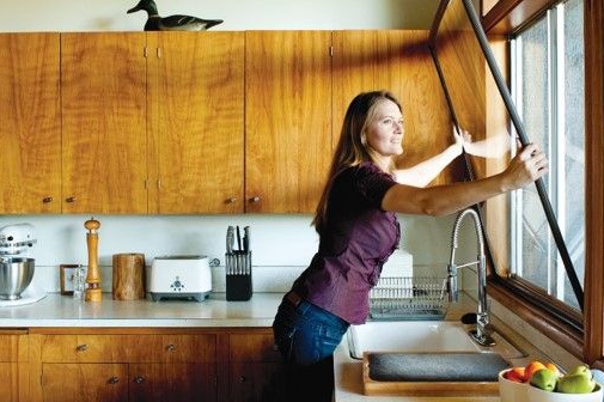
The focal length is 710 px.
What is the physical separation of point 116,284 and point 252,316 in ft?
2.77

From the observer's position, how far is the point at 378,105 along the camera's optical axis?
2.20 m

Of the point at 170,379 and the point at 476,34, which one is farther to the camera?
the point at 170,379

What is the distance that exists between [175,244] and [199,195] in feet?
1.60

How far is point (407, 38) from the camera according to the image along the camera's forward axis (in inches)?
127

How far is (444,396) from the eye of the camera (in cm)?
180

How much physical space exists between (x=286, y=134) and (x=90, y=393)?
141cm

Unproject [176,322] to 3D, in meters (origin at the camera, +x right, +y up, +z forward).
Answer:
(-0.53, -0.51, 3.01)

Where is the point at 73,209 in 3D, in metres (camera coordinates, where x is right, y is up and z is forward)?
(-1.06, -0.04, 3.34)

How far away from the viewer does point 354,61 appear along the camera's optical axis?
3.23 metres

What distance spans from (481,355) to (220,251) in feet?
6.14

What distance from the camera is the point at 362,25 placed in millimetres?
3549

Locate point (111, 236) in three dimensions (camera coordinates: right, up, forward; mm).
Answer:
(-976, -181, 3693)

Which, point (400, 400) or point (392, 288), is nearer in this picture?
point (400, 400)

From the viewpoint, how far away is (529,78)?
278 centimetres

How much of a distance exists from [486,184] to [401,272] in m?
1.55

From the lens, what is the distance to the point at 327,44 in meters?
3.24

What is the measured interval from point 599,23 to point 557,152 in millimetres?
850

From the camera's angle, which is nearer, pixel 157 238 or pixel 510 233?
pixel 510 233

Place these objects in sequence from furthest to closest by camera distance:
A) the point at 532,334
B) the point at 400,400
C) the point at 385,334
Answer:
the point at 385,334, the point at 532,334, the point at 400,400

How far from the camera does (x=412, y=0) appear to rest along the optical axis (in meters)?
3.53

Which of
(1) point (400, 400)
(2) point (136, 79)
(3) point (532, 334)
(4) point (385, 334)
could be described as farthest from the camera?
(2) point (136, 79)

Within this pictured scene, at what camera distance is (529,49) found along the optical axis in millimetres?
2778
